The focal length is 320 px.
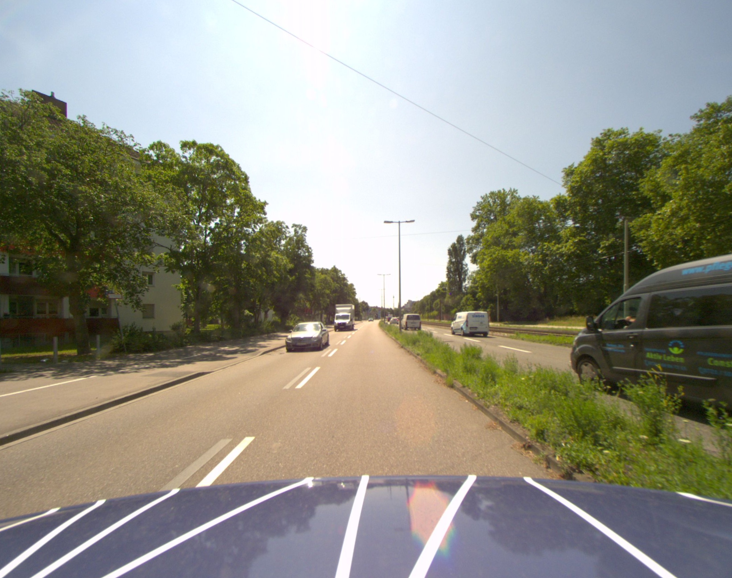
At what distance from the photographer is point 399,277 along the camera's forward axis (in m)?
23.9

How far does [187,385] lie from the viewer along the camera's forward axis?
828 cm

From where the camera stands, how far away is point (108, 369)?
33.7ft

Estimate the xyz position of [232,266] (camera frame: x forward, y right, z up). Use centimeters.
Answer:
(2350, -983, 155)

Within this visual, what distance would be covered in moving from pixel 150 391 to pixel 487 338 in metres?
20.3

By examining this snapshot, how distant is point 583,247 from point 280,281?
123 ft

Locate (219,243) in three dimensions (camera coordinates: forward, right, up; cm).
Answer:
(2134, -976, 296)

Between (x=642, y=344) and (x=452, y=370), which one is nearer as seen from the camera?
(x=642, y=344)

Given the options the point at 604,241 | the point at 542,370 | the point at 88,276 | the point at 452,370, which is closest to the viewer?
the point at 452,370

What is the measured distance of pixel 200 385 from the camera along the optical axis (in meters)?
8.34

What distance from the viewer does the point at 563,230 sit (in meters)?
45.3

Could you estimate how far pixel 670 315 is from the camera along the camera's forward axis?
4763 mm

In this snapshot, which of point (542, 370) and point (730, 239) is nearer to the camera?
point (542, 370)

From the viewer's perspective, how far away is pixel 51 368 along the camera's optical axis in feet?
34.4

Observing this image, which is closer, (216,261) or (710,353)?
(710,353)

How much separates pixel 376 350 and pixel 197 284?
12.9 m

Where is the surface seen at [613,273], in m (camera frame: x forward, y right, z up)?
(38.93, 30.20, 1.79)

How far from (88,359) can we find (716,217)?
38.4 m

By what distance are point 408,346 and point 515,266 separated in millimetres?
39149

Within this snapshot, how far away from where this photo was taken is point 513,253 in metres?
46.2

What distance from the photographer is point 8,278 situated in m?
19.8

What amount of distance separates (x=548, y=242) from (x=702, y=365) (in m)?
46.3

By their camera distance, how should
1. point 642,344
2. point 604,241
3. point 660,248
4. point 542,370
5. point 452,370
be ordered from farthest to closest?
point 604,241
point 660,248
point 542,370
point 452,370
point 642,344
